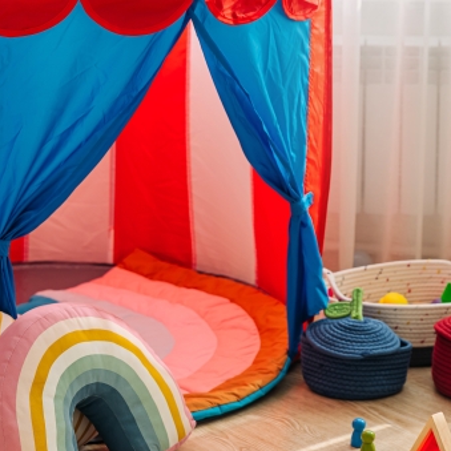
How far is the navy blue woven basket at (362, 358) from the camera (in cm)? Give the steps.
Opposite edges: (300, 355), (410, 355)
Actual span ≈ 26.3 cm
Span in pixels = 410 - 300 = 110 px
Focal length ≈ 1030 px
Distance from the camera = focal length × actual span / span in pixels = 1030 × 26.3 / 110 = 246.3 cm
